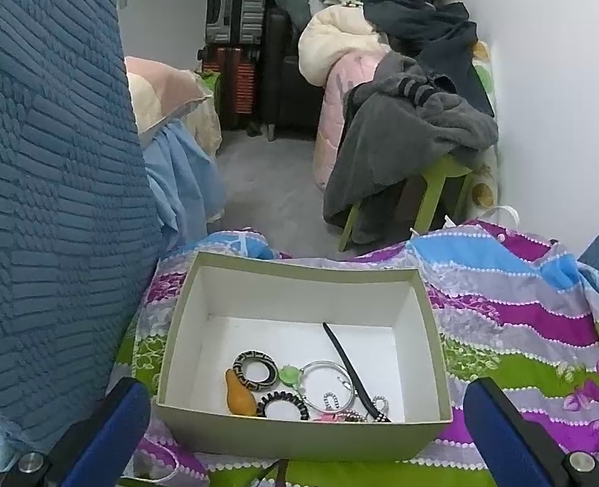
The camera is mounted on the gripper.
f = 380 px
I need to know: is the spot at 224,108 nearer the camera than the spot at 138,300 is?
no
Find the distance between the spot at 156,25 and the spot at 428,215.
approximately 201.3 centimeters
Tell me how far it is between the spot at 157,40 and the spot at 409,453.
approximately 245.8 centimeters
